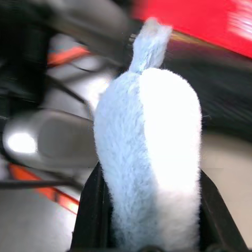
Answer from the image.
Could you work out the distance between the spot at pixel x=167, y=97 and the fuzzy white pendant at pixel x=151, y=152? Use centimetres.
They're about 1.8 centimetres apart.

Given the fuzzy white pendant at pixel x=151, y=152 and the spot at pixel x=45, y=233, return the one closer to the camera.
The fuzzy white pendant at pixel x=151, y=152.

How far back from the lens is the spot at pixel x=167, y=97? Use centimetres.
Depth: 6.5 centimetres.

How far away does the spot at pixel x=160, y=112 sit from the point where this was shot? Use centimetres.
I'd estimate 6.2 centimetres.

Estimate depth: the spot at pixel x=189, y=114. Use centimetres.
About 6.6 centimetres from the camera.

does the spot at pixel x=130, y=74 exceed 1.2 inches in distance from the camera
yes

